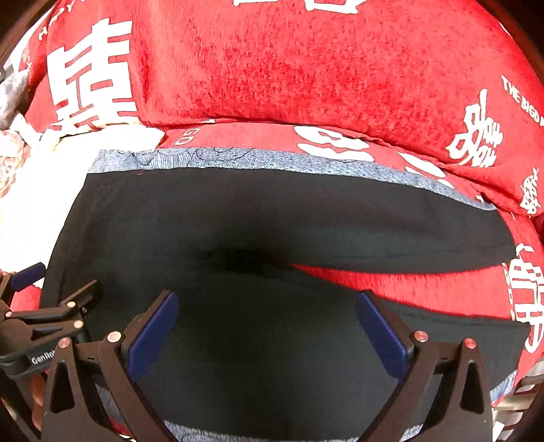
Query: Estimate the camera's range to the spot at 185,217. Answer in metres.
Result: 0.19 metres
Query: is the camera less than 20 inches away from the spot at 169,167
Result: yes
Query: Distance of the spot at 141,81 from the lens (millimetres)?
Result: 270 millimetres
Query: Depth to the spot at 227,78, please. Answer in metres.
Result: 0.26 metres
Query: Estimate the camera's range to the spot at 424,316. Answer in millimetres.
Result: 146 millimetres
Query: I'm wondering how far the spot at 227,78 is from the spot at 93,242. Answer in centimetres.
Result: 30 centimetres
